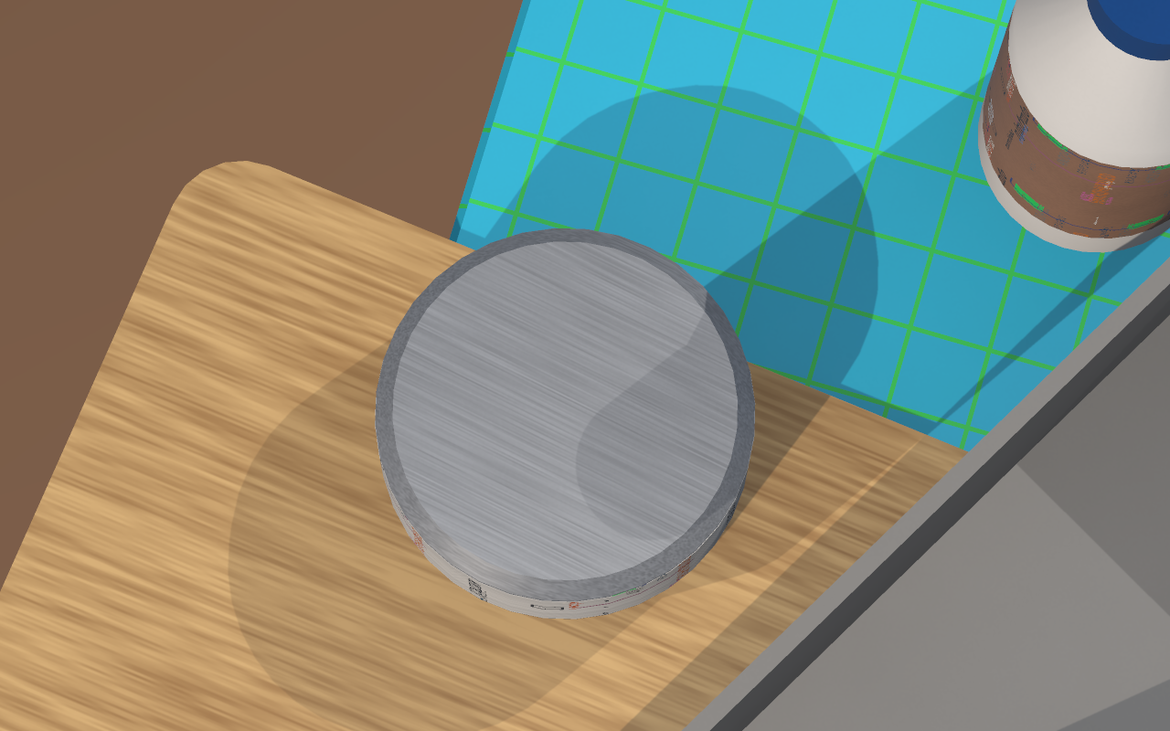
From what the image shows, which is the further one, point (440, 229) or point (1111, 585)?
point (440, 229)

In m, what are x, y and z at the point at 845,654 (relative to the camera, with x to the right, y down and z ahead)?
(0.059, 0.066, 1.134)

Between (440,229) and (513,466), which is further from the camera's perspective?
(440,229)

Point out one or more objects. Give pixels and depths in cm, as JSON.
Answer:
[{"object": "can", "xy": [565, 423], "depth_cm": 111.2}]

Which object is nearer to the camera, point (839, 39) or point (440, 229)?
point (839, 39)

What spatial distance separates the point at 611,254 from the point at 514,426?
0.147 ft

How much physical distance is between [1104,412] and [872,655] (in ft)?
0.256

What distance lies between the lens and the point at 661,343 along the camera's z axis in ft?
3.660

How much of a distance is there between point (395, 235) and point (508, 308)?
51 mm

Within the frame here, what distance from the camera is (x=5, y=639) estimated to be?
1.137 metres

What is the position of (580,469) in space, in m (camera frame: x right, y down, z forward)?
(-0.001, 0.023, 1.110)

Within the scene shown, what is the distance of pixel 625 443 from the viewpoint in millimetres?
1111

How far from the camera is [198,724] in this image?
3.719ft

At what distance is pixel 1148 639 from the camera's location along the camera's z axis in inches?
44.69

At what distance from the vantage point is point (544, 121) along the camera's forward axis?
116.5 cm

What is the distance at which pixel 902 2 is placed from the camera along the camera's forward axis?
1171 mm

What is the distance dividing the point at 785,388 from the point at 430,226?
2.739 ft

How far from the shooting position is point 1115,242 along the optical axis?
1.150 m
